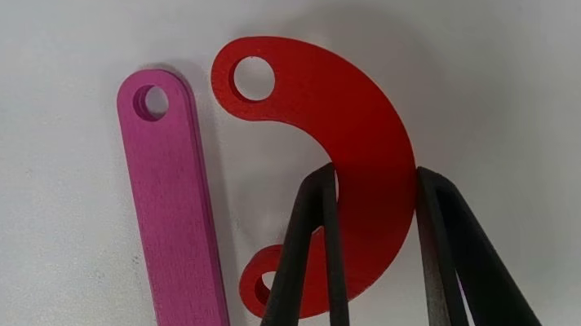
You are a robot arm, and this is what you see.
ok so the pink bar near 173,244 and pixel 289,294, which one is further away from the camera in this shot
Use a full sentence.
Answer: Given the pink bar near 173,244 and pixel 289,294, the farther one from the lens is the pink bar near 173,244.
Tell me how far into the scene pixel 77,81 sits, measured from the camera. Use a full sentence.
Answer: Pixel 77,81 sits 149 mm from the camera.
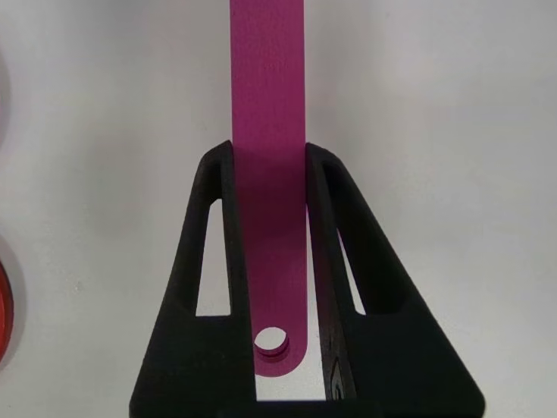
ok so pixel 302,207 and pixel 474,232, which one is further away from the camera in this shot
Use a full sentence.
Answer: Given pixel 302,207 and pixel 474,232, the farther one from the lens is pixel 474,232.
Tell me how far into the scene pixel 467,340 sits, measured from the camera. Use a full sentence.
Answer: Pixel 467,340 sits 190 mm from the camera.
